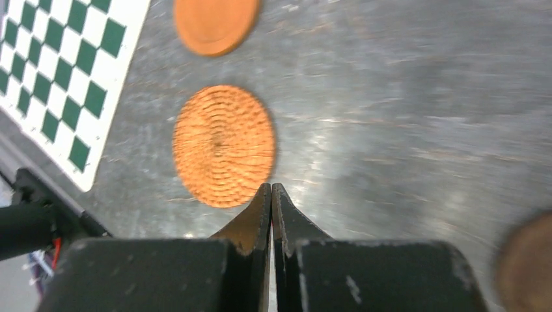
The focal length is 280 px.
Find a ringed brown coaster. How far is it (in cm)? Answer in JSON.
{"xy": [223, 139], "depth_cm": 24.1}
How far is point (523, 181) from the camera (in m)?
0.157
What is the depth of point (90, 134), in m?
0.333
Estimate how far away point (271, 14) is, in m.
0.221
